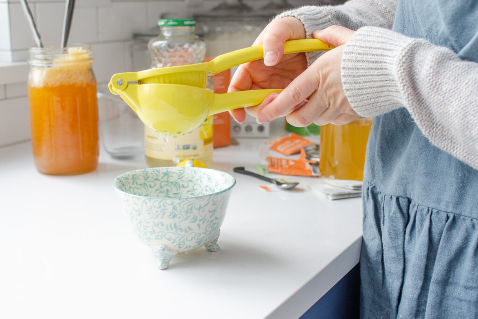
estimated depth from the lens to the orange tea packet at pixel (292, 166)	1.083 m
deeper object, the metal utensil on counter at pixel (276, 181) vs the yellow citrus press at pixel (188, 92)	the metal utensil on counter
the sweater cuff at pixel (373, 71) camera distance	0.712 m
